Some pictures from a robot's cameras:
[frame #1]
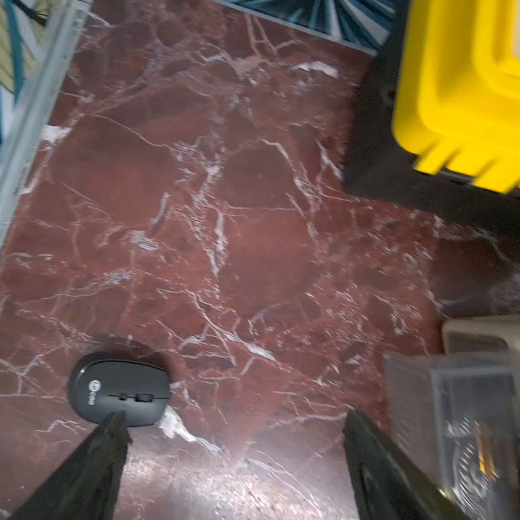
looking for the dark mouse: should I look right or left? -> left
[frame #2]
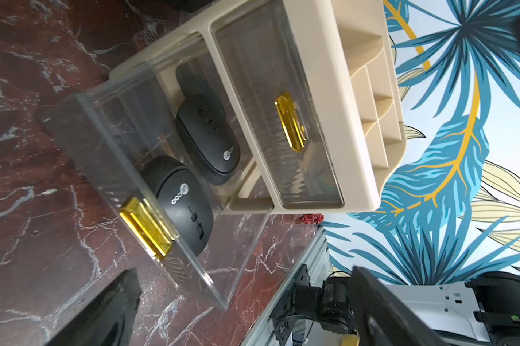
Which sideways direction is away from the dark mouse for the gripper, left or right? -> right
